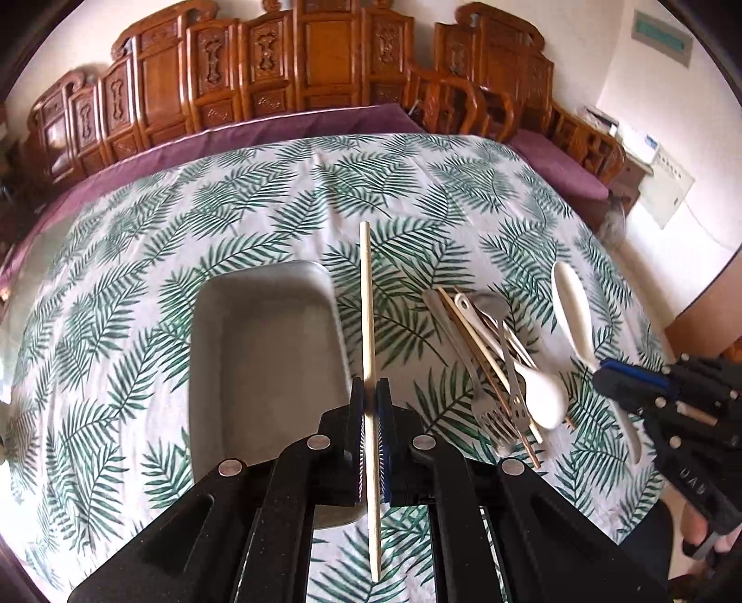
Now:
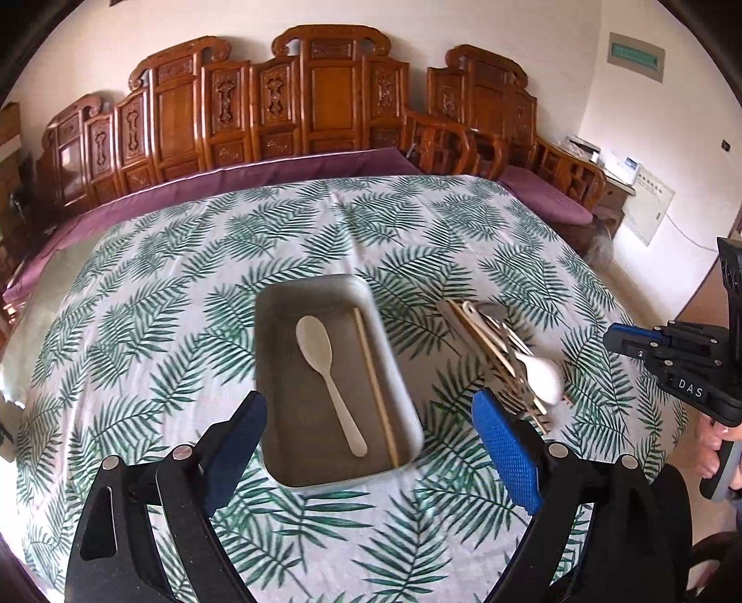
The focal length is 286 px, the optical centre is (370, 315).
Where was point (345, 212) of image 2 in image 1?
[326, 175]
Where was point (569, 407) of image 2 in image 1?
[570, 431]
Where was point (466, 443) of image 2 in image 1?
hidden
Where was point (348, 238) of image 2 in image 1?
[324, 207]
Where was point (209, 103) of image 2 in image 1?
[196, 64]
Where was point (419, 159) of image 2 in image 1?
[423, 116]
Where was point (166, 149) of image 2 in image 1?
[152, 114]
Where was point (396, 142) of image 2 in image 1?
[399, 98]
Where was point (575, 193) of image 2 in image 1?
[591, 165]
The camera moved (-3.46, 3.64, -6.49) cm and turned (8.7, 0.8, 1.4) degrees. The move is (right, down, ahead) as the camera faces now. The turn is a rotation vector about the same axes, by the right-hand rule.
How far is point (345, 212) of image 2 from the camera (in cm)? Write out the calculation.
In image 1: (326, 175)
Lens distortion: too large to triangulate
Estimated depth ≈ 50.6 cm
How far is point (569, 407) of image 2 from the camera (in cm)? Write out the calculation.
In image 1: (570, 431)
Lens distortion: too large to triangulate
Estimated depth ≈ 27.0 cm
